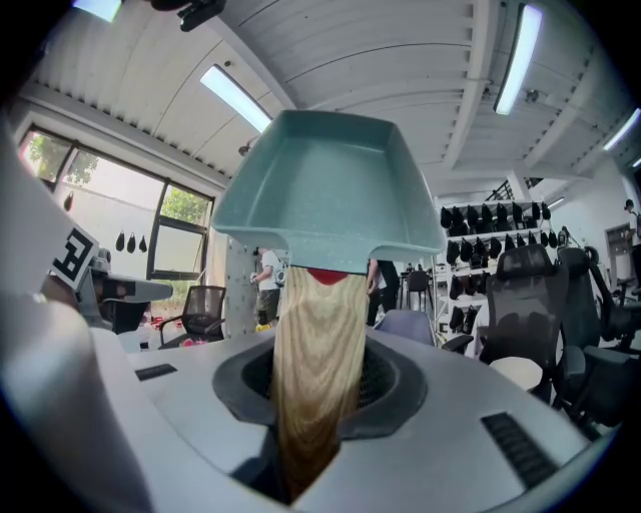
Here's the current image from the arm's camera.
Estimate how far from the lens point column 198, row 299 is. about 1326 mm
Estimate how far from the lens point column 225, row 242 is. about 2035 mm
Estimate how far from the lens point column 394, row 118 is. about 1393 mm
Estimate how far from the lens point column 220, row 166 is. about 2076 mm
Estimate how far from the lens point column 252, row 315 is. about 2299 mm
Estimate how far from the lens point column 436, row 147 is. about 1726 mm
